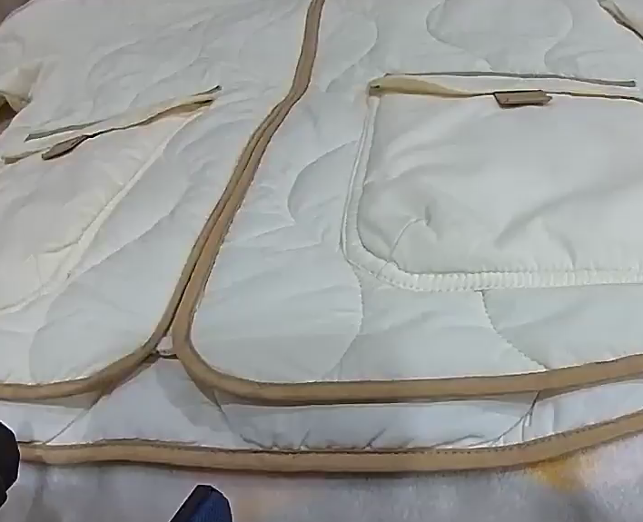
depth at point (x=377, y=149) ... 28.1 centimeters.
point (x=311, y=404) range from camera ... 17.3 centimeters.
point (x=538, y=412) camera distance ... 16.3 centimeters.
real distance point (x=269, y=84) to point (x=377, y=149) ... 15.9 centimeters.
